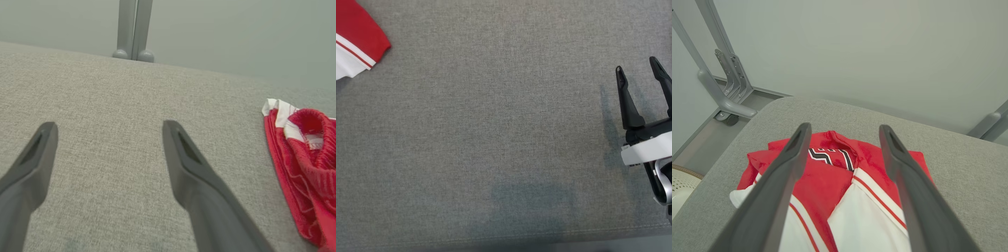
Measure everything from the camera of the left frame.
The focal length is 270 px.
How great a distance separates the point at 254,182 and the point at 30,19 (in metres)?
0.537

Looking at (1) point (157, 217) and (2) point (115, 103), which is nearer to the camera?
(1) point (157, 217)

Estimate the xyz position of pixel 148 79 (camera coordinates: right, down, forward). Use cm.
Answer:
(-2.1, -5.0, 28.5)

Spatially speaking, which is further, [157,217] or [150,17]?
[150,17]

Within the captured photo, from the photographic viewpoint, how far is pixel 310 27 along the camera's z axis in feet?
1.908

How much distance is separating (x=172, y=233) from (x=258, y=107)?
167mm

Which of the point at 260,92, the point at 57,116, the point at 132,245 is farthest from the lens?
the point at 260,92

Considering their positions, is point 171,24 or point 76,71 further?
point 171,24

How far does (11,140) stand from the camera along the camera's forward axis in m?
0.179

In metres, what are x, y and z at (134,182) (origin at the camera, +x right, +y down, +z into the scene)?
(-0.022, 0.037, 0.176)

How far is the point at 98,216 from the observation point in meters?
0.153

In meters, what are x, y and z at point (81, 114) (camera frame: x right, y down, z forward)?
(-0.073, -0.010, 0.217)

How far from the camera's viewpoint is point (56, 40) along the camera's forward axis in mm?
547

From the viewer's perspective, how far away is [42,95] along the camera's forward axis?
0.227 m

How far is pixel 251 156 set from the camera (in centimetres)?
21.9

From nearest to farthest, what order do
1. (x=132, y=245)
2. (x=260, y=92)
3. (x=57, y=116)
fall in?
(x=132, y=245)
(x=57, y=116)
(x=260, y=92)

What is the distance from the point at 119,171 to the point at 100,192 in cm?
2.1

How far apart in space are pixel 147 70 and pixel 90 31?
0.310m

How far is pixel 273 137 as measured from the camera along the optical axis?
236 millimetres

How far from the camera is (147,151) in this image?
20.0cm

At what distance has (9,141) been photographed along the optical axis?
17.8cm

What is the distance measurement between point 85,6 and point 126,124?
0.399m

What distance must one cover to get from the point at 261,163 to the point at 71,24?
47.7 cm
